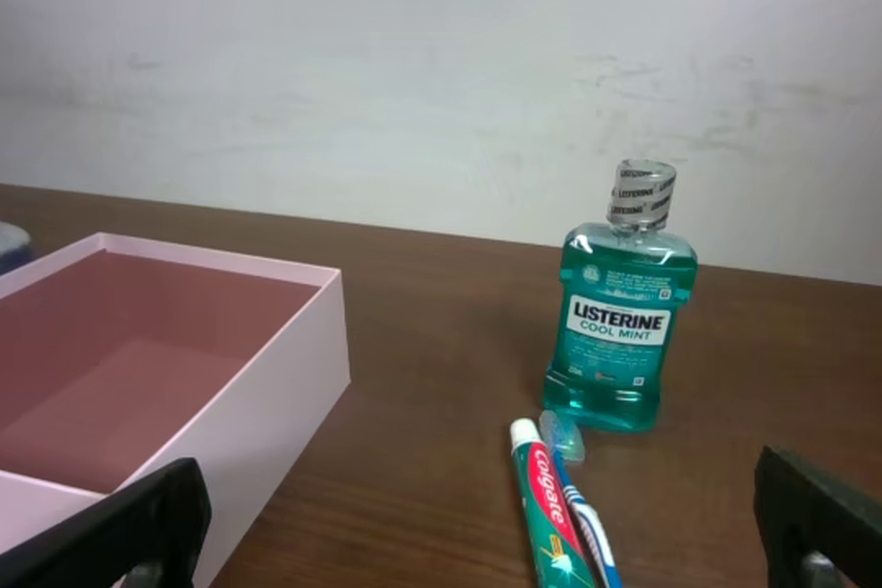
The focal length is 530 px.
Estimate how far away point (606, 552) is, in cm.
26.3
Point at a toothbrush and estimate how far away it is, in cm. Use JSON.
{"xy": [583, 512], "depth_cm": 28.0}
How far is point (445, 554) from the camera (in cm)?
27.4
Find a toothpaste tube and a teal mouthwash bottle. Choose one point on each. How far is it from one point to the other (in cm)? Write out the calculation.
Toothpaste tube: pixel (551, 516), depth: about 27.2 cm
Teal mouthwash bottle: pixel (631, 263), depth: about 29.7 cm
Difference in the image plane: about 14.0 cm
Depth difference = 29.7 - 27.2 = 2.5 cm
Distance = sqrt(difference in the image plane^2 + depth difference^2) = sqrt(14.0^2 + 2.5^2) = 14.2 cm
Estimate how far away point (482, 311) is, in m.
0.49
